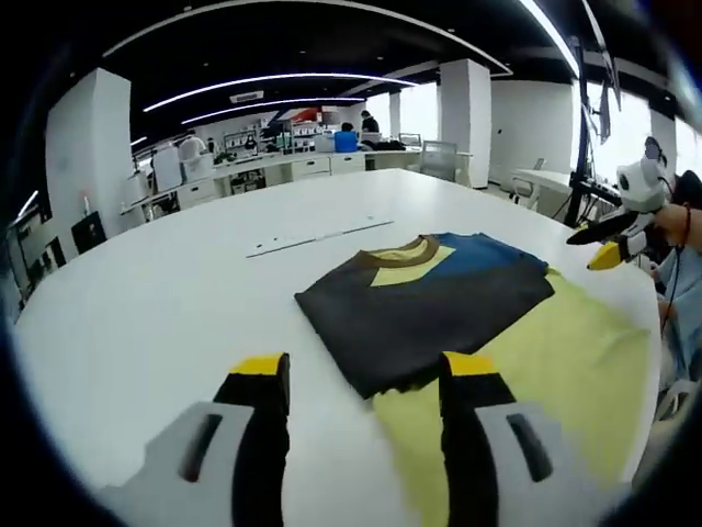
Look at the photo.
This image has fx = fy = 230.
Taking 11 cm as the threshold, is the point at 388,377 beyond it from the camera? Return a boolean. True
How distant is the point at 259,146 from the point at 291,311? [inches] 250.0 in
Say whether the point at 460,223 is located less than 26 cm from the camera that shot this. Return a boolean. False
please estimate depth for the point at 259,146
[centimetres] 517.9 cm
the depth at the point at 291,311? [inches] 9.7 in
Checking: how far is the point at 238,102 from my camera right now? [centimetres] 466.7 cm
